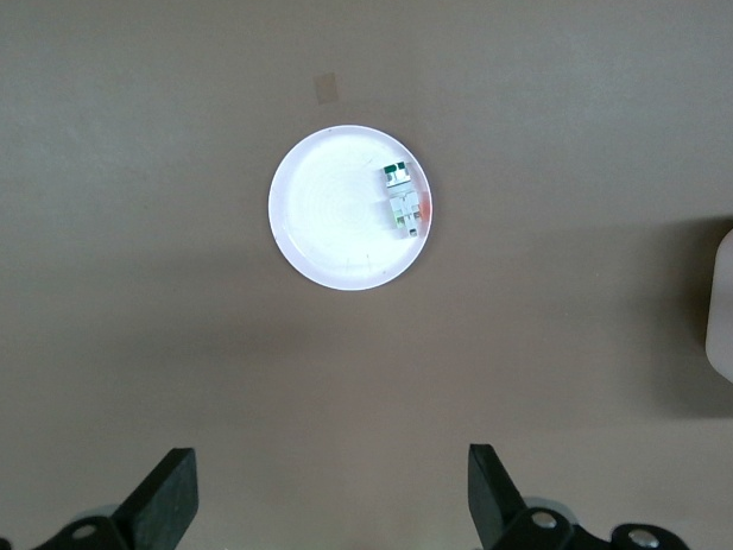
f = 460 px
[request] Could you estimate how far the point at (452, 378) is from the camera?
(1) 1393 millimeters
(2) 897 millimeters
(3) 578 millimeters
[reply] (3) 578 millimeters
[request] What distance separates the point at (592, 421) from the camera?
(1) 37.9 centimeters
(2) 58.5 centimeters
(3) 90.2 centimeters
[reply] (2) 58.5 centimeters
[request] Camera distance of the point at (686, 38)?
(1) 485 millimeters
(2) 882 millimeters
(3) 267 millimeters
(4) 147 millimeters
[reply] (1) 485 millimeters
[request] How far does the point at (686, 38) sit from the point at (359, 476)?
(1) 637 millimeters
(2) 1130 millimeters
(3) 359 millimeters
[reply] (1) 637 millimeters
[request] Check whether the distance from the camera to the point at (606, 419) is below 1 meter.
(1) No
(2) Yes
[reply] (2) Yes
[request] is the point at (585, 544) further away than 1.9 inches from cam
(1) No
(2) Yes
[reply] (2) Yes
